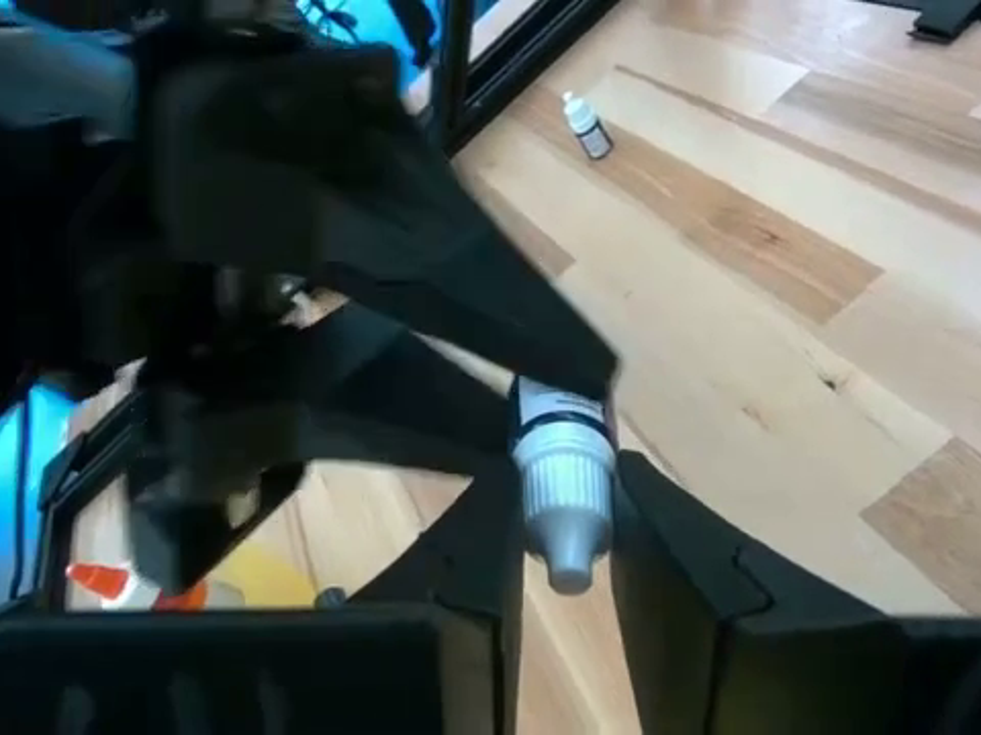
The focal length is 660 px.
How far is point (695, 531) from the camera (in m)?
0.076
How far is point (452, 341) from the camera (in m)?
0.113
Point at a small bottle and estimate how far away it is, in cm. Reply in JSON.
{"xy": [581, 119], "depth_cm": 44.8}
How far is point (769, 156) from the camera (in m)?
0.371
